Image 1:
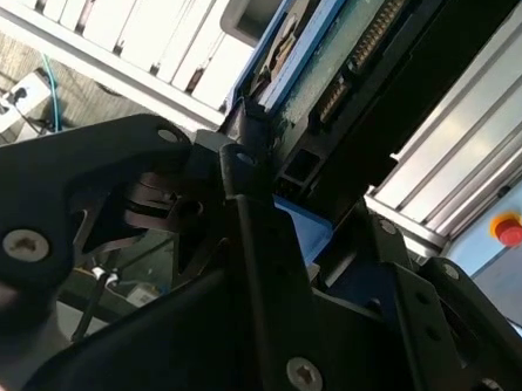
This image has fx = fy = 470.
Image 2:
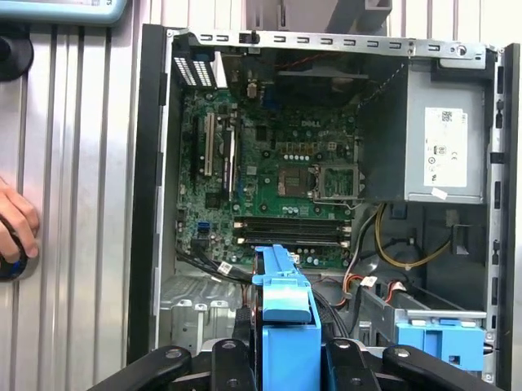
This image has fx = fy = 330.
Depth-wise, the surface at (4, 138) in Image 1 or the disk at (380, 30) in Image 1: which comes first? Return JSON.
{"value": "disk at (380, 30) in Image 1"}
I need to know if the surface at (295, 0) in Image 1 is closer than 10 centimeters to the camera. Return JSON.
{"value": false}
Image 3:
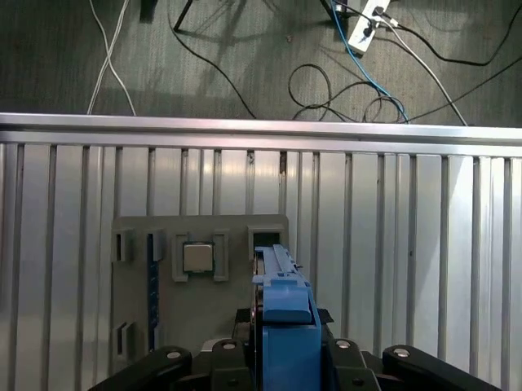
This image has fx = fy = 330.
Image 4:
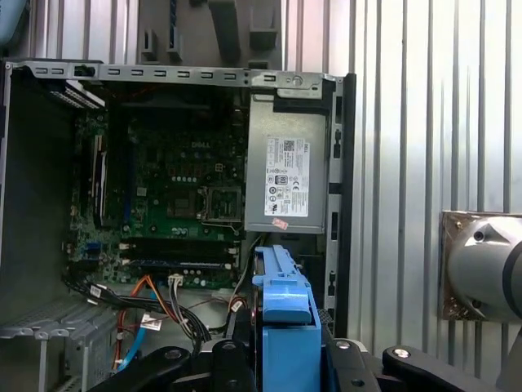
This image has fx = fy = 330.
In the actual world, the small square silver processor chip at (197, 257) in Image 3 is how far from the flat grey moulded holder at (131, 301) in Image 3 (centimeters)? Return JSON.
{"value_cm": 9.8}
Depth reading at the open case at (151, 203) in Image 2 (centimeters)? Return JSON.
{"value_cm": 29.5}
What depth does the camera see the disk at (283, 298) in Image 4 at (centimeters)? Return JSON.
{"value_cm": 12.7}
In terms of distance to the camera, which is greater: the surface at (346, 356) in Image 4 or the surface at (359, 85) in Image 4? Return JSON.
{"value": "surface at (359, 85) in Image 4"}
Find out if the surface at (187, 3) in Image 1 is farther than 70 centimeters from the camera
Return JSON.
{"value": false}
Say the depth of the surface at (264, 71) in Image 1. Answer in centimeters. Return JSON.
{"value_cm": 18.7}
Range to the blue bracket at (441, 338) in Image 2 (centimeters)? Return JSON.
{"value_cm": 30.0}
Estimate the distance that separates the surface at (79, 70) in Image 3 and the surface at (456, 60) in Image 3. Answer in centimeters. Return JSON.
{"value_cm": 148.0}
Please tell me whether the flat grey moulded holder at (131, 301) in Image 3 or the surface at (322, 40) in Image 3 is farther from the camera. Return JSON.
{"value": "surface at (322, 40) in Image 3"}
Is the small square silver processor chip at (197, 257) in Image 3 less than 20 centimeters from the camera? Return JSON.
{"value": false}
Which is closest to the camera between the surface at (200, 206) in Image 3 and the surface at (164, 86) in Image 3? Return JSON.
{"value": "surface at (200, 206) in Image 3"}
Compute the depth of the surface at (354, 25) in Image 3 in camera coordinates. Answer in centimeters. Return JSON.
{"value_cm": 122.9}
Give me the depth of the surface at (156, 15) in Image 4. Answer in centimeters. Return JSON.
{"value_cm": 47.5}
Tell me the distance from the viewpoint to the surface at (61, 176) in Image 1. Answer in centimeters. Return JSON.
{"value_cm": 8.3}
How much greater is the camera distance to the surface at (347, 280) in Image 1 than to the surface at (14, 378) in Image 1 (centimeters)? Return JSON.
{"value_cm": 6.1}
